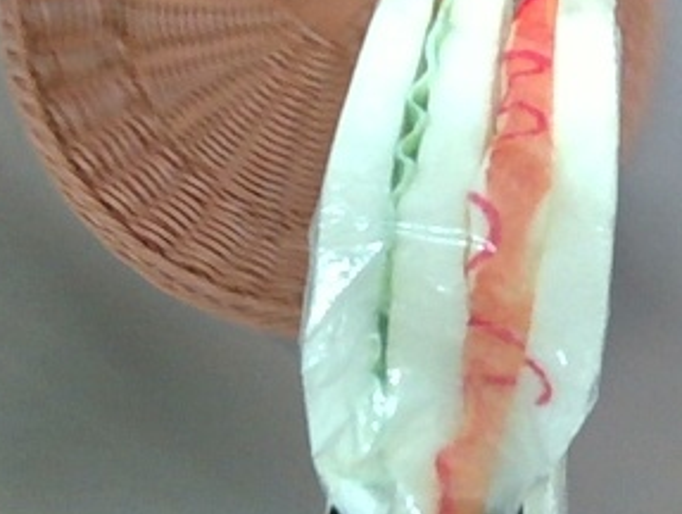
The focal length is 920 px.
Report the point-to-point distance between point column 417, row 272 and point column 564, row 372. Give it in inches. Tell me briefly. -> Approximately 1.1 inches.
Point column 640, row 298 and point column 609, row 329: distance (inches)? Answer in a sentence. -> It's about 0.9 inches.
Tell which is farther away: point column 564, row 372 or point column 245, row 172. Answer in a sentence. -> Point column 245, row 172 is farther.
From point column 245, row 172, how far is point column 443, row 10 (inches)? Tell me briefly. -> Around 11.6 inches.
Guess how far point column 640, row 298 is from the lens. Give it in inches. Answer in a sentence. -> The camera is 17.3 inches from point column 640, row 298.
